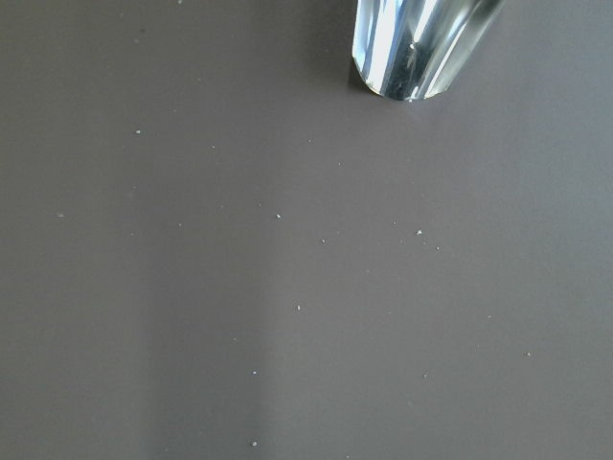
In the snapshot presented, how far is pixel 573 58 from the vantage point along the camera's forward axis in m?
0.31

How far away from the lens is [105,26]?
31.7 centimetres

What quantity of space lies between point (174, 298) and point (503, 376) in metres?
0.25

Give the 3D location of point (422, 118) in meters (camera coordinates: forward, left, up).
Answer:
(0.316, -0.082, 0.079)

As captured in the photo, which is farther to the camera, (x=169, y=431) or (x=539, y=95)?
(x=169, y=431)

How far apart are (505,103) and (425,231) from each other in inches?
4.16

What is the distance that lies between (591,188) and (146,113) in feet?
1.07

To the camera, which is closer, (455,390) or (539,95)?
(539,95)

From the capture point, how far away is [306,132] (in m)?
0.32

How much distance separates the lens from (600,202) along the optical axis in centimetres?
31.8

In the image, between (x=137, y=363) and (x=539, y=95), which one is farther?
(x=137, y=363)

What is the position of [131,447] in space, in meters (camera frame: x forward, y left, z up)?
(0.344, 0.137, -0.170)

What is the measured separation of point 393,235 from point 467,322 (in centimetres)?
8.6

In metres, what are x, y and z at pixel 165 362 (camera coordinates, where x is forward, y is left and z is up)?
(0.337, 0.109, -0.102)

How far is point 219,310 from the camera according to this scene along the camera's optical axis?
333 mm

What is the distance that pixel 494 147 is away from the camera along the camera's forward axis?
31.6 cm

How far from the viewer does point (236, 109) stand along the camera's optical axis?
0.32 meters

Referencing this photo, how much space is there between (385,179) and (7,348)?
316 millimetres

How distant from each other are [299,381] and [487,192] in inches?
7.78

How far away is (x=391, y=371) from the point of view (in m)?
0.33

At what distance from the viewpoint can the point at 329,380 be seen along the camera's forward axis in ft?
1.10
